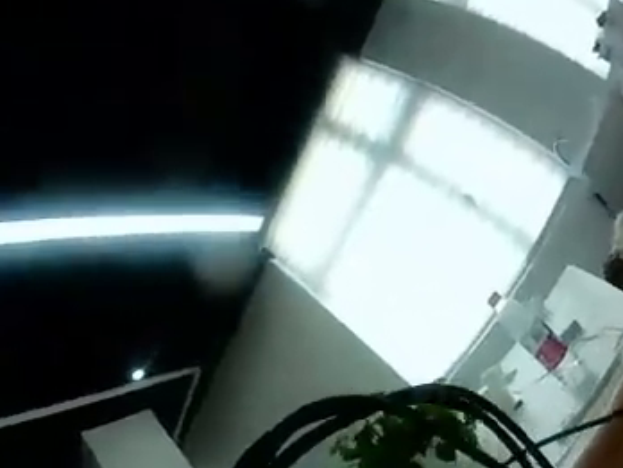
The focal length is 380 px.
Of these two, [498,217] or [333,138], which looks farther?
[333,138]

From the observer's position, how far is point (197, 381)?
3629mm

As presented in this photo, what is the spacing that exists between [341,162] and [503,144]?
4.071 feet

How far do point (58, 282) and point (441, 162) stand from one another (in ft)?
8.735

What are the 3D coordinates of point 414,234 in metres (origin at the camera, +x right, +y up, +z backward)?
(0.716, 0.021, -2.563)

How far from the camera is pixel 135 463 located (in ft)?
8.010

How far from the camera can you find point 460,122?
7.669 feet

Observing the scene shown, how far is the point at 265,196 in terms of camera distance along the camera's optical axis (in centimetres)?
305.3

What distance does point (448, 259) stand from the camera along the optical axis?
2.426 meters

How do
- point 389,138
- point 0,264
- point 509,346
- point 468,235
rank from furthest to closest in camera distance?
point 389,138
point 468,235
point 509,346
point 0,264

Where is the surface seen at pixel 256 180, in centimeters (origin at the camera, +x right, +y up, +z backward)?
(-41.0, 42.2, -291.0)

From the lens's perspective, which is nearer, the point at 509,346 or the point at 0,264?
the point at 0,264

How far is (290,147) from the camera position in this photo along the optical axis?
3.013 metres

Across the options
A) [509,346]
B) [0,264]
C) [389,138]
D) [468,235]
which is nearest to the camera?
[0,264]

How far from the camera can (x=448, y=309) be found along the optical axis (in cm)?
241.1

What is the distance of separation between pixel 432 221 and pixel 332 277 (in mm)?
920

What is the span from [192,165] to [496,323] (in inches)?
87.32

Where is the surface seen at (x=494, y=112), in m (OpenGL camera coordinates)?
(1.225, 0.833, -2.183)

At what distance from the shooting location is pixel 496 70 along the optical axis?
2.137m

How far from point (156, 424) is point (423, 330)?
251.2 centimetres

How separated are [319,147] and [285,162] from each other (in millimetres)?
303

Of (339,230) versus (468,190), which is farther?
(339,230)

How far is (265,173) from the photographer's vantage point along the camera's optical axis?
9.667ft
